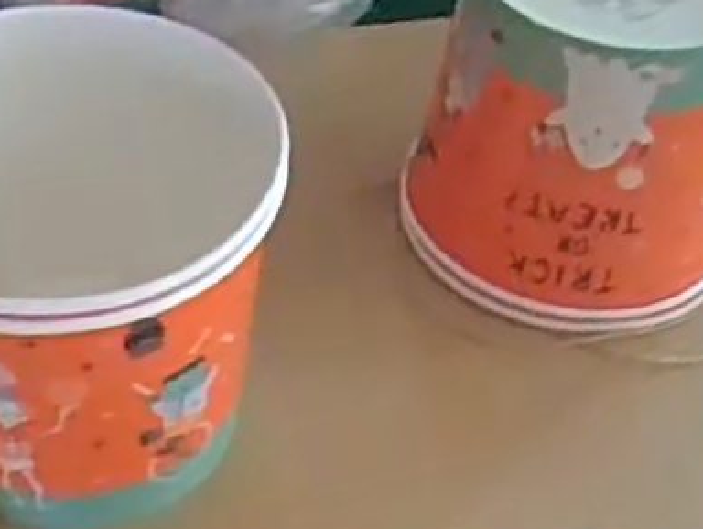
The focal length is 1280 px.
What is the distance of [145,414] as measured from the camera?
447 millimetres

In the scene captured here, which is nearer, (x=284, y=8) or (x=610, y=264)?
(x=610, y=264)

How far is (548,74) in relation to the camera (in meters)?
0.522

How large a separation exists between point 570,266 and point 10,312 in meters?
0.265

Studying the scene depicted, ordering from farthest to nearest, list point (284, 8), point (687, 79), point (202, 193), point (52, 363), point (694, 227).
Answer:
point (284, 8), point (694, 227), point (687, 79), point (202, 193), point (52, 363)

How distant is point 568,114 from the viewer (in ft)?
1.723

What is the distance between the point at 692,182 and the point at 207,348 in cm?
23.4

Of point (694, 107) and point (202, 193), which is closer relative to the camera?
point (202, 193)

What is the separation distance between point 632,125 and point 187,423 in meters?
0.217

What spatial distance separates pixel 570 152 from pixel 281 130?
14.1 cm

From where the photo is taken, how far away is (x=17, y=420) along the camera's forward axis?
1.426ft

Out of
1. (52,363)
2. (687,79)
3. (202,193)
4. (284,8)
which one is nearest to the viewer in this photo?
(52,363)

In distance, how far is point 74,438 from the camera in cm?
44.6

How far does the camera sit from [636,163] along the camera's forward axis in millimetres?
533

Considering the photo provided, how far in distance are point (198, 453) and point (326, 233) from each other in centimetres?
19.7

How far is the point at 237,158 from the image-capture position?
462 mm

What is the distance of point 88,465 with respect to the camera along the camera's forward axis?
459mm

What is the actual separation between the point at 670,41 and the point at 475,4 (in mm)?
83

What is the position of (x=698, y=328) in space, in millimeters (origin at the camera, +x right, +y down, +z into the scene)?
(162, 30, 596)

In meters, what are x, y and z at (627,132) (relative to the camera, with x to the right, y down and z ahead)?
(0.113, -0.054, 0.526)

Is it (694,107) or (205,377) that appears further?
(694,107)

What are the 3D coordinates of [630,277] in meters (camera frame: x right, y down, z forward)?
(0.126, 0.006, 0.575)

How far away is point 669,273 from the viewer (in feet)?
1.923
